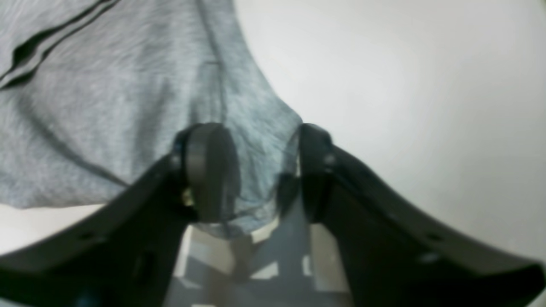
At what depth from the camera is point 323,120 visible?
12.4 centimetres

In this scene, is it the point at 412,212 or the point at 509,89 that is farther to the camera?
the point at 509,89

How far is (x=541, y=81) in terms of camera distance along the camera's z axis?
12.0 cm

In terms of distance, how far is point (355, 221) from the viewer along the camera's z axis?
2.74 inches

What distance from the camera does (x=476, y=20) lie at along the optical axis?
0.121 meters

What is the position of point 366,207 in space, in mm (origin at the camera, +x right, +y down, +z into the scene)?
(25, 15, 64)

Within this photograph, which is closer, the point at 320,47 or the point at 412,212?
the point at 412,212

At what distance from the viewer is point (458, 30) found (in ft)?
0.397

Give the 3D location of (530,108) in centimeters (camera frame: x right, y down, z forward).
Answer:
(13.5, -2.4, 12.0)

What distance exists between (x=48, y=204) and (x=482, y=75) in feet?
0.758

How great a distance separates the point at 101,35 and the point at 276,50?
8.9 cm

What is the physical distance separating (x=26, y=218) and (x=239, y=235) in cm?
11.4

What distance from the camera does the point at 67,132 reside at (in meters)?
0.113

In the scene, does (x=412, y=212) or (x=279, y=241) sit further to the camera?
(x=279, y=241)

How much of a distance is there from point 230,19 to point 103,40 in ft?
0.213

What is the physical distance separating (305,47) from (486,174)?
11.6 cm

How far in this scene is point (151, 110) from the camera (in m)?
0.113

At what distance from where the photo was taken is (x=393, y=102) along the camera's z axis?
0.122 m

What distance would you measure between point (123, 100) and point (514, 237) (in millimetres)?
213

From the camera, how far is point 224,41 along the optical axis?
0.378ft

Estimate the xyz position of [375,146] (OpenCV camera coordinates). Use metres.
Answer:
(0.054, -0.004, 0.123)
